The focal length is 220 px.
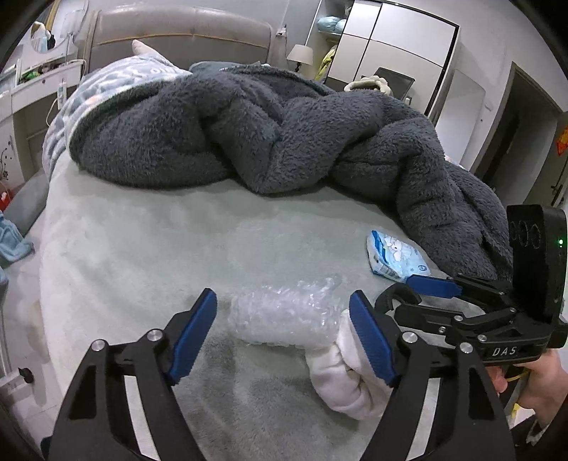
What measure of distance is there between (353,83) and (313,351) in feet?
6.70

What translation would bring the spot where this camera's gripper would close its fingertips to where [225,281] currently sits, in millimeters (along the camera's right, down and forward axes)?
(-43, 1, 30)

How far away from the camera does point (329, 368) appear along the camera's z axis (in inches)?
4.13

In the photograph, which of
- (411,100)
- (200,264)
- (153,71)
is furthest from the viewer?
(411,100)

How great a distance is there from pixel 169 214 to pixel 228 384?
16.5 centimetres

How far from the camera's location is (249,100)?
0.703 feet

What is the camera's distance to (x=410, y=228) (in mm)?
278

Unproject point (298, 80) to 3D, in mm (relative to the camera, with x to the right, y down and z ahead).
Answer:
(32, -297, 344)

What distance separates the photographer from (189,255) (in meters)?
0.17

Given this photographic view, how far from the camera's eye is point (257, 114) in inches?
8.56

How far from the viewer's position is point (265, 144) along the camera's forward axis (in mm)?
233

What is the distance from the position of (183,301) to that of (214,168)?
0.16 metres

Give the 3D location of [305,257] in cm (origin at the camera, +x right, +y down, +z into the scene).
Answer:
(2.1, 2.2, 20.1)

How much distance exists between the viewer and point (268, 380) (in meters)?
0.11

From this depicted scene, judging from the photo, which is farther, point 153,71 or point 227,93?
point 153,71

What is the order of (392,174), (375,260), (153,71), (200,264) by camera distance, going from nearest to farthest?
(200,264), (375,260), (392,174), (153,71)

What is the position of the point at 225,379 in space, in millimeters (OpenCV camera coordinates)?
(-34, 89, 108)

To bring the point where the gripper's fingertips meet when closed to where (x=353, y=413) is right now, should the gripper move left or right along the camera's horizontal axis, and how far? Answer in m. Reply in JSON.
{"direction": "right", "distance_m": 0.042}

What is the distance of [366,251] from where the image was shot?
0.23 metres

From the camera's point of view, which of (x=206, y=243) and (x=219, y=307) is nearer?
(x=219, y=307)

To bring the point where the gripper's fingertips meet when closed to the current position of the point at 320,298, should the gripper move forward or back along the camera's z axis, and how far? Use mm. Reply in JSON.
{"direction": "back", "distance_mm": 30}

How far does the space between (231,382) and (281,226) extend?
15.7 cm

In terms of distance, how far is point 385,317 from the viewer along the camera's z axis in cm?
8.5

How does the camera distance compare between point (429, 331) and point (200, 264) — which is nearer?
point (429, 331)

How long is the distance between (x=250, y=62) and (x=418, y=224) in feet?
6.14

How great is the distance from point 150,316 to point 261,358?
0.266 ft

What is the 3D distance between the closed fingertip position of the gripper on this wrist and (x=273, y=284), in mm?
41
